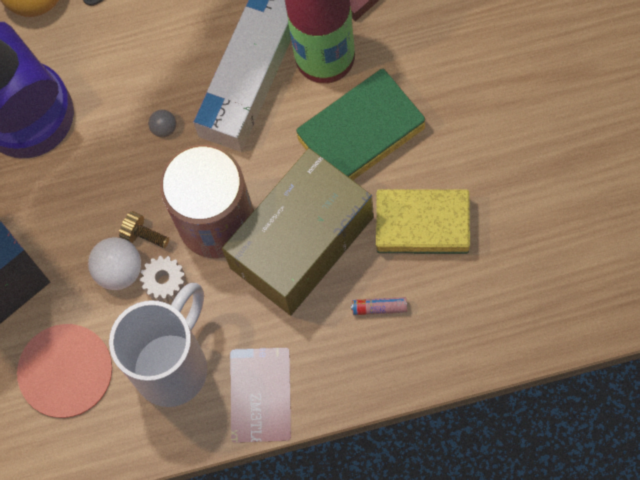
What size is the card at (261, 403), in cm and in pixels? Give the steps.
Actual span ≈ 8.5 cm
Edge pixels: (261, 349), (261, 441)
Span in the image = 441 - 349 = 92 px
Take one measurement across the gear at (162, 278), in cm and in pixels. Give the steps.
Actual span ≈ 3.9 cm
Edge pixels: (148, 293), (177, 264)
Span in the image = sqrt((177 - 148)^2 + (293 - 264)^2) = 41 px
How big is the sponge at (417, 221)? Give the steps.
Actual span ≈ 8.6 cm
Edge pixels: (376, 221), (469, 221)
Span in the image = 469 - 376 = 93 px
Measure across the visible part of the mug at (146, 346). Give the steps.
Actual span ≈ 7.6 cm
Edge pixels: (110, 348), (198, 344)
Span in the image = sqrt((198 - 110)^2 + (348 - 344)^2) = 88 px
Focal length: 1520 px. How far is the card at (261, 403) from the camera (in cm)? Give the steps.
Depth = focal length * actual span / span in the image = 1520 * 8.5 / 92 = 140.4 cm
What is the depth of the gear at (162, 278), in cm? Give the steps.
Depth = focal length * actual span / span in the image = 1520 * 3.9 / 41 = 144.6 cm
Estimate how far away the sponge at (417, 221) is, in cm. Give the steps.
Depth = focal length * actual span / span in the image = 1520 * 8.6 / 93 = 140.6 cm
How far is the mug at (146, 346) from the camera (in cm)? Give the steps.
Depth = focal length * actual span / span in the image = 1520 * 7.6 / 88 = 131.3 cm
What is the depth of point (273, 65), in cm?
145.5
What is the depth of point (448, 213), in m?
1.398
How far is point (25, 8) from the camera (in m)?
1.474
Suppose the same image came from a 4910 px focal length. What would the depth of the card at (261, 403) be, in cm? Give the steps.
Depth = focal length * actual span / span in the image = 4910 * 8.5 / 92 = 453.6 cm
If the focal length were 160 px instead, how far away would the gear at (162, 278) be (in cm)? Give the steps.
Depth = focal length * actual span / span in the image = 160 * 3.9 / 41 = 15.2 cm
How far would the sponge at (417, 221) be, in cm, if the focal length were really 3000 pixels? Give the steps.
Depth = focal length * actual span / span in the image = 3000 * 8.6 / 93 = 277.4 cm
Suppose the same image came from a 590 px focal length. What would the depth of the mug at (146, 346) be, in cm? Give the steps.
Depth = focal length * actual span / span in the image = 590 * 7.6 / 88 = 51.0 cm
